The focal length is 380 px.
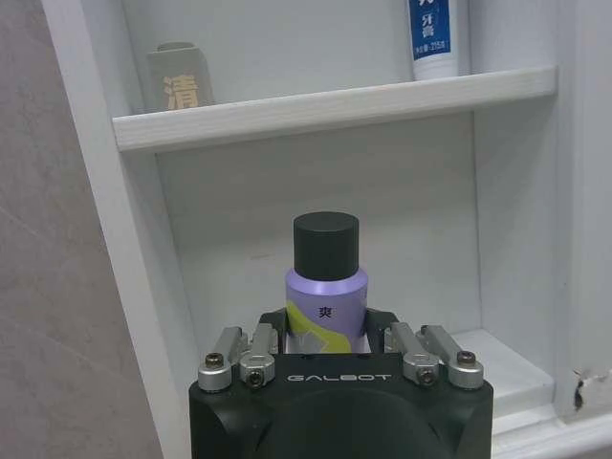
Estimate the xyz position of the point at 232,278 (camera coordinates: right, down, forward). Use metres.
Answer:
(-0.062, 0.037, 0.317)

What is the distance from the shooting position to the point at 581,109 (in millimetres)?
218

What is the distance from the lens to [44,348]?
0.30 metres

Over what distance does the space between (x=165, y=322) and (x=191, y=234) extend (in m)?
0.09

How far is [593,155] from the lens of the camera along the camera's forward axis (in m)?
0.22

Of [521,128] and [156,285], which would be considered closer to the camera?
[156,285]

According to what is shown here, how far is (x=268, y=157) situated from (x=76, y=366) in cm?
23.3

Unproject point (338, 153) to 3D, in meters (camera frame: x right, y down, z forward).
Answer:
(0.027, -0.068, 0.314)

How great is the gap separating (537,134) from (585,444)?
0.22 m

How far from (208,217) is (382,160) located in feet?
0.50

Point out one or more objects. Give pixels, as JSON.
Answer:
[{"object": "purple bottle", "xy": [325, 288]}]

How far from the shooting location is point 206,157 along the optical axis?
0.29 metres

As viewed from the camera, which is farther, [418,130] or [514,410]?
[418,130]

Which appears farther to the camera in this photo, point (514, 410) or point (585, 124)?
point (514, 410)

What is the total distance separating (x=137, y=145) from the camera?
199mm

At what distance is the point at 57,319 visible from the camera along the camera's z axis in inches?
11.95

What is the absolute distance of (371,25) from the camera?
0.946ft

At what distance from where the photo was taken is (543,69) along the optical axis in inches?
9.12
